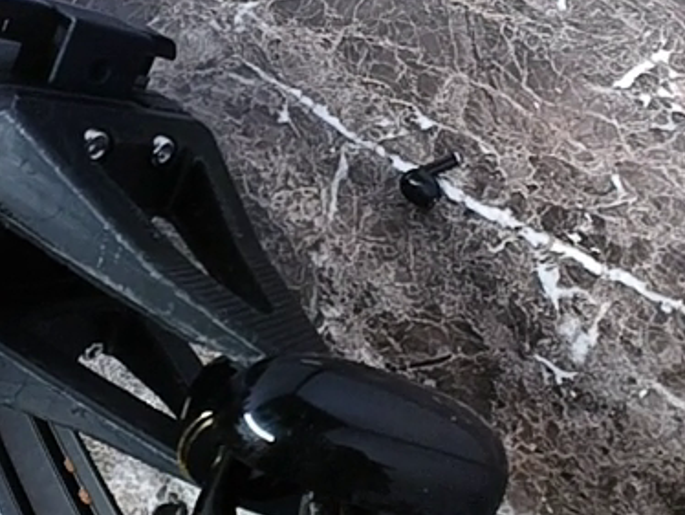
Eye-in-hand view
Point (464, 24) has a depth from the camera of 309 millimetres.
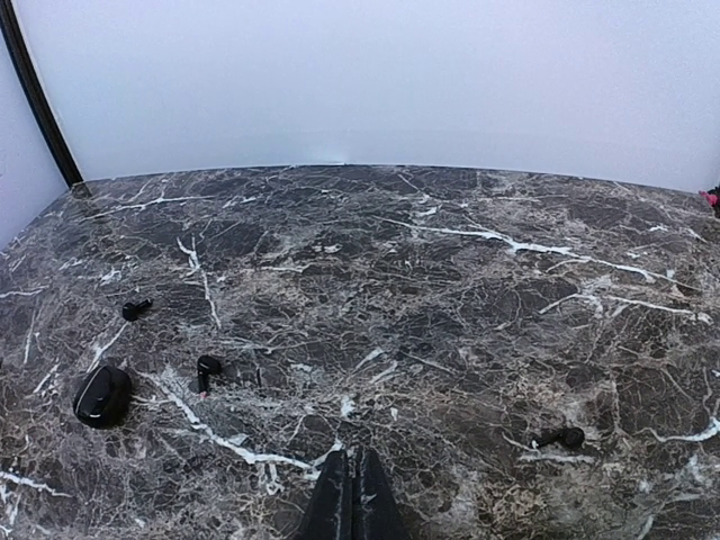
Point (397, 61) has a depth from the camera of 406 millimetres.
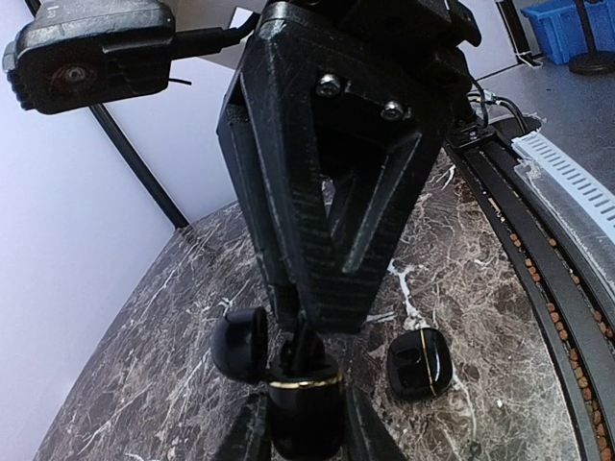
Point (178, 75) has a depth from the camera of 713 millimetres.
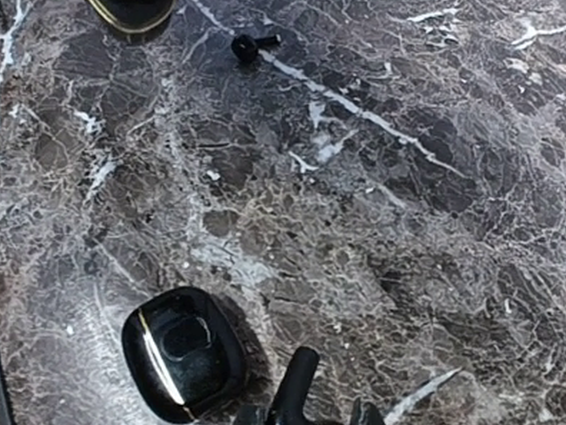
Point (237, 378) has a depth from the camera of 174 millimetres.
